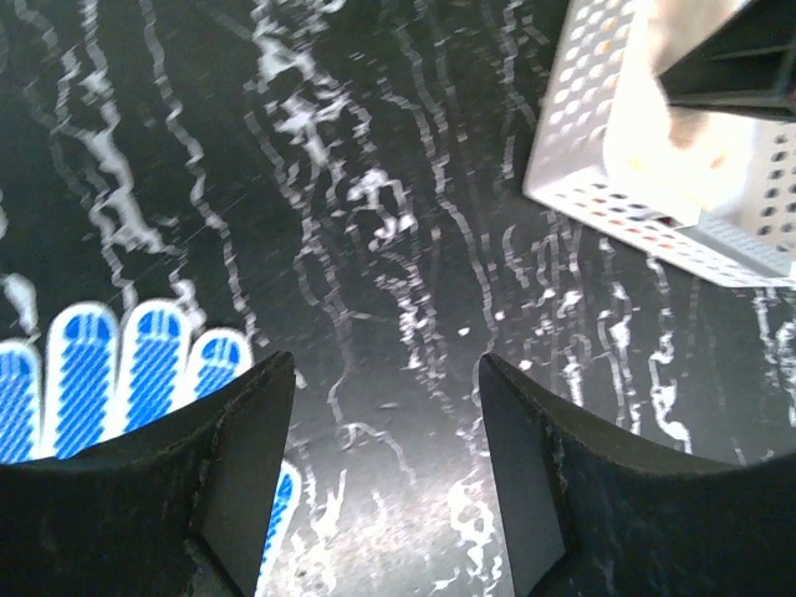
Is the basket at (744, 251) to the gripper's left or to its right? Right.
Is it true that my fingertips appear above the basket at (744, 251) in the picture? No.
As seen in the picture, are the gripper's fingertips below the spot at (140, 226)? Yes.
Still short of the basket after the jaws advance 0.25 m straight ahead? No.
